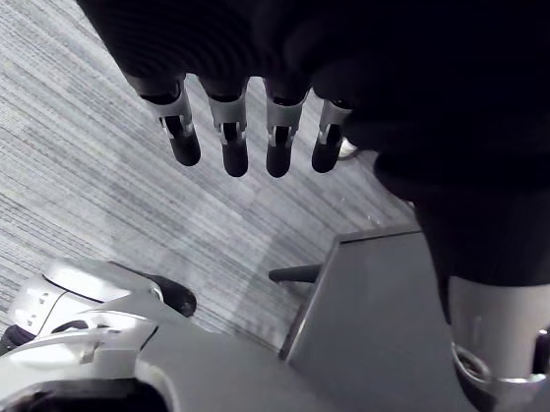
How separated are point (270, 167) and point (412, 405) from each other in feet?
0.706

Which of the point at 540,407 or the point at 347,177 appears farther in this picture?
the point at 347,177

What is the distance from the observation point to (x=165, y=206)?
1.850ft

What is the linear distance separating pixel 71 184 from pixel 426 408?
56.2 cm

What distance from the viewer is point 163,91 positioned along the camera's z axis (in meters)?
0.106

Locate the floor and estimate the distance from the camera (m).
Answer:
[79, 201], 0.508 m

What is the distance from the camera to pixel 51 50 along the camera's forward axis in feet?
1.662

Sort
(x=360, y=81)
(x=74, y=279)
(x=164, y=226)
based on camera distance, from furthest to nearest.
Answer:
(x=164, y=226), (x=74, y=279), (x=360, y=81)

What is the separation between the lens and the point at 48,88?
1.644ft

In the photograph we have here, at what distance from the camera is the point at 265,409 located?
8.0 cm

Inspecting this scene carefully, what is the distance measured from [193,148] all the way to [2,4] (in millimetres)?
579

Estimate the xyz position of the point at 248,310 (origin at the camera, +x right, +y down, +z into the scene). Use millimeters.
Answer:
(-55, 216, 615)

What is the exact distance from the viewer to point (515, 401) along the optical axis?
0.232 ft

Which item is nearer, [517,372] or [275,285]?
[517,372]

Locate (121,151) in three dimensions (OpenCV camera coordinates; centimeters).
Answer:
(-26.8, -9.4, 53.9)

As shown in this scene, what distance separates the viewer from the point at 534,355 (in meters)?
0.060

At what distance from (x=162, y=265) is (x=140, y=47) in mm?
529

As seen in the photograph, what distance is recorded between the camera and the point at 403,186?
57 mm
